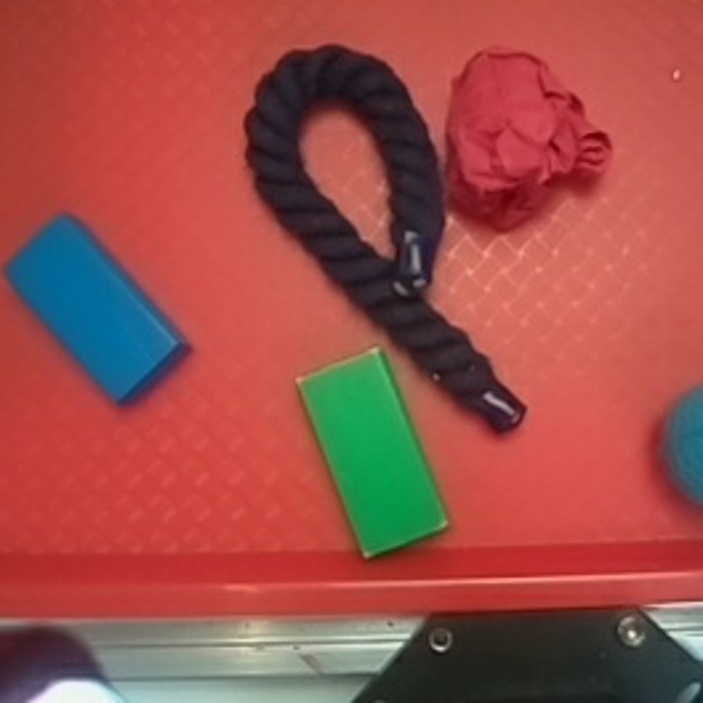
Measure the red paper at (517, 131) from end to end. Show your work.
Real span: about 5.1 cm
Opposite edges: (447, 186), (569, 92)
Apparent span = sqrt((569 - 447)^2 + (186 - 92)^2) = 154 px
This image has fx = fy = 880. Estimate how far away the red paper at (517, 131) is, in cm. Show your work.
Distance = focal length * real span / apparent span = 880 * 5.1 / 154 = 29.1 cm
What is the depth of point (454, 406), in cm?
29.0
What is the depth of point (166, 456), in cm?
28.7
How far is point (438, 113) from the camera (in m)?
0.296
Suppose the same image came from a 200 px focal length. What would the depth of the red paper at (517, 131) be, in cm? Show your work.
Distance = focal length * real span / apparent span = 200 * 5.1 / 154 = 6.6 cm
